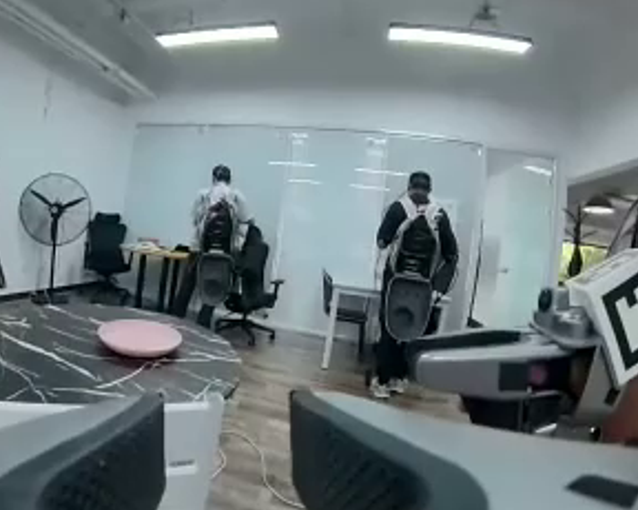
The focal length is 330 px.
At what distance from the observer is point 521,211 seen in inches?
149.31

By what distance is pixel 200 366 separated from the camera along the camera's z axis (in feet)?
2.77

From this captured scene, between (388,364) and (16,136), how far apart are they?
3906 mm

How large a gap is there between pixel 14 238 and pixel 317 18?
4.04 meters

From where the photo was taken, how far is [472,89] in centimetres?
360.7

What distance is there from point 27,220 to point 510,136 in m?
5.28

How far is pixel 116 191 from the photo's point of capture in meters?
3.82

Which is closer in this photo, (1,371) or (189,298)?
(1,371)

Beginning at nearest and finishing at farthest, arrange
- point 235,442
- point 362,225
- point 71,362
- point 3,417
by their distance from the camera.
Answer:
point 3,417 < point 71,362 < point 235,442 < point 362,225

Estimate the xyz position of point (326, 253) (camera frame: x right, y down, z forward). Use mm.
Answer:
(87, -11, 3710)

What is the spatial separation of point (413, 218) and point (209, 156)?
2.50m

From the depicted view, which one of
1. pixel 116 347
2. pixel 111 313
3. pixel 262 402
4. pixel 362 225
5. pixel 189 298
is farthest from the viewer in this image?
pixel 362 225

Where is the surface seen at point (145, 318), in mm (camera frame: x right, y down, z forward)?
(-625, 244, 1105)

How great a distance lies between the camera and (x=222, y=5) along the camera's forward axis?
300.7 centimetres

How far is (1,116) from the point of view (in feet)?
6.58

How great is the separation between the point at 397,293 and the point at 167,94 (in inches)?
143.29

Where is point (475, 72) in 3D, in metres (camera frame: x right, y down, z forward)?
(1.896, -2.045, 3.589)

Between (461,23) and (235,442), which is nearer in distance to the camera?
(235,442)

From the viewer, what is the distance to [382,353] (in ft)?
8.46

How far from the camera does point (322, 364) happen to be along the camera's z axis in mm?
2881

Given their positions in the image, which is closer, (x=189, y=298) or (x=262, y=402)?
(x=262, y=402)

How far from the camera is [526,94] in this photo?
11.734 ft

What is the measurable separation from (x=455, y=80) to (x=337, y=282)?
270.0 cm
